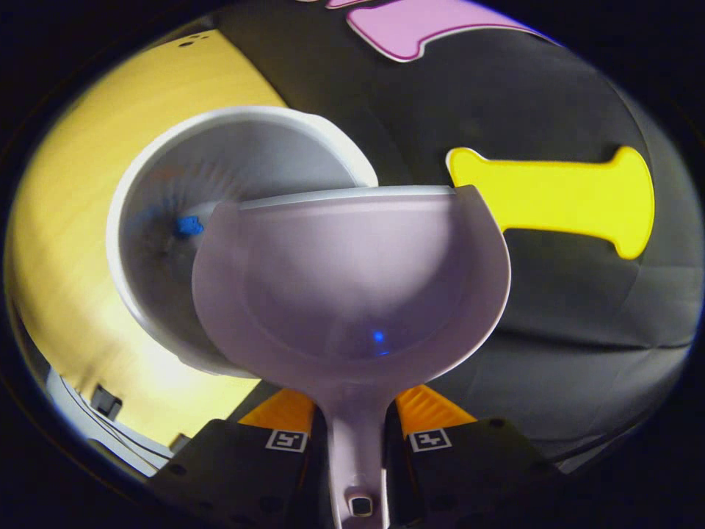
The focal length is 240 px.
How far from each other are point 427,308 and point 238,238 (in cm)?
14.3

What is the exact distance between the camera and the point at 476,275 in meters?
0.137

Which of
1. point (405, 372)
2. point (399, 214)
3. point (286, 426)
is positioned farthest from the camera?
point (399, 214)

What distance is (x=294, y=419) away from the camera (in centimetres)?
7.9

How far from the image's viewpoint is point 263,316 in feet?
0.482

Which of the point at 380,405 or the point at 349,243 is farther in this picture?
the point at 349,243

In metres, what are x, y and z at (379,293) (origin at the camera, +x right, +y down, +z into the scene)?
(0.017, 0.021, 0.148)

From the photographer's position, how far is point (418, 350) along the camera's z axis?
0.128 m

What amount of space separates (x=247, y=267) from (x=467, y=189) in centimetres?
16.9

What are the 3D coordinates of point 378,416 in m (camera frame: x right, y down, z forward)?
(0.011, 0.077, 0.084)

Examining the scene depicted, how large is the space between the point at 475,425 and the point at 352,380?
0.232 ft

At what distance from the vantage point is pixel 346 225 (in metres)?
0.155

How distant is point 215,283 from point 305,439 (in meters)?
0.118

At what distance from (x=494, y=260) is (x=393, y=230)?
7.0 centimetres

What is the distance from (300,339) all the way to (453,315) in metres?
0.099

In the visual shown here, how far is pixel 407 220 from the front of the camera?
15.3 cm

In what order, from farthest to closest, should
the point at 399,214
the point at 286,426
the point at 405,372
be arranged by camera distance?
the point at 399,214 → the point at 405,372 → the point at 286,426

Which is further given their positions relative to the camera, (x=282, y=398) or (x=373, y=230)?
(x=373, y=230)

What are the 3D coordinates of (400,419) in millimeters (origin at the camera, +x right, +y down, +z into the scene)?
(20, 75, 79)

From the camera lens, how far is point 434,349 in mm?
122

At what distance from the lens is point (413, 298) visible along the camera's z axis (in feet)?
0.478

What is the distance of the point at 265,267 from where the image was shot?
0.156 meters

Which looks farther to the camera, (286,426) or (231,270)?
(231,270)
